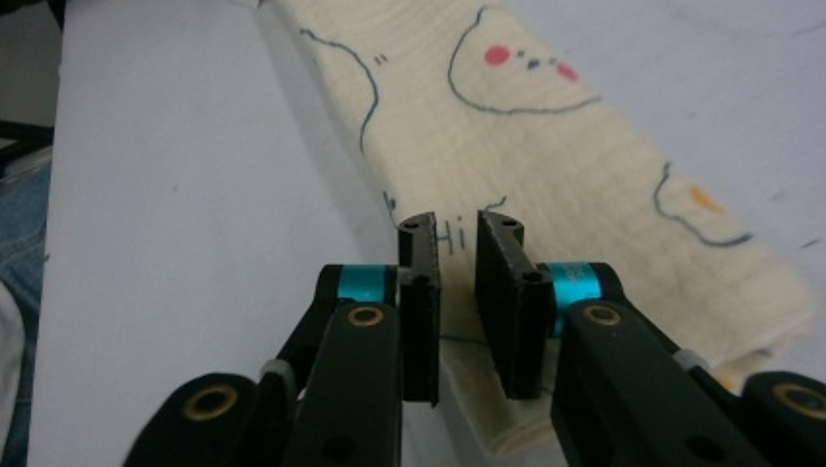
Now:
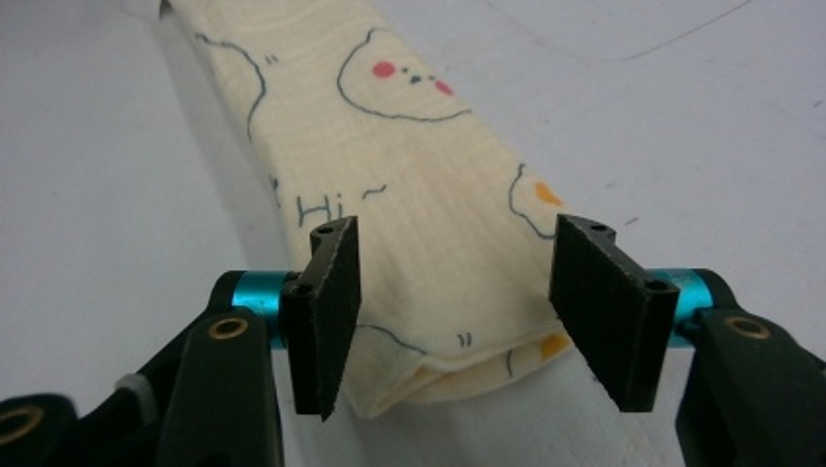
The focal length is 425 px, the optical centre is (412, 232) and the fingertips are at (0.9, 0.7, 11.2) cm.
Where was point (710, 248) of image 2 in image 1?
out of view
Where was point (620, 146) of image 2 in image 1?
[792, 146]
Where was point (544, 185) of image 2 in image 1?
[700, 190]
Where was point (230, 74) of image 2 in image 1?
[340, 76]
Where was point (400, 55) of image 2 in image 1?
[514, 36]
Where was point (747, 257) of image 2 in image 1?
out of view
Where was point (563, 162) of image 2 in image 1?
[717, 166]
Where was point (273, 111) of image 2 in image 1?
[386, 122]
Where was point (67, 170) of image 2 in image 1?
[182, 165]
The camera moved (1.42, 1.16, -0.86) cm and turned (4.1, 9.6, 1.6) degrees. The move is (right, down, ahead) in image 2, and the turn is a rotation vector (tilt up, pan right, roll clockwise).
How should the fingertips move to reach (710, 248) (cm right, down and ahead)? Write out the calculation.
Match in image 1: out of view, so can't triangulate
Depth ≈ 12.1 cm
Right of the camera = (x − centre x) × depth / focal length = (710 − 412) × 12.1 / 425 = 8.5 cm
Down from the camera = (y − centre y) × depth / focal length = (248 − 232) × 12.1 / 425 = 0.5 cm
Offset = (right, down, depth) − fingertips = (8.5, 0.5, 12.1) − (0.9, 0.7, 11.2) = (7.6, -0.2, 0.9) cm
Is that point where the fingertips would close? no
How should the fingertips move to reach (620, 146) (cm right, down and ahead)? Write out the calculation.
Match in image 1: (792, 146)
Lens distortion: small
With the camera's turn undone = (792, 146) rotated by (-4.1, -9.6, -1.6) degrees = (675, 177)
Disparity in x = 675 − 620 = 55 px
Pixels from centre = 675 − 412 = 263 px
Depth = (focal length × move right − pixels from centre × move ahead) / disparity = (425 × 1.42 − 263 × (-0.86)) / 55 = (603.5 − (-226.18)) / 55 = 829.68 / 55 = 15.1 cm
Right of the camera = (x − centre x) × depth / focal length = (620 − 412) × 15.1 / 425 = 7.4 cm
Down from the camera = (y − centre y) × depth / focal length = (146 − 232) × 15.1 / 425 = -3.1 cm
Offset = (right, down, depth) − fingertips = (7.4, -3.1, 15.1) − (0.9, 0.7, 11.2) = (6.5, -3.8, 3.9) cm
Is that point where the fingertips would close? no
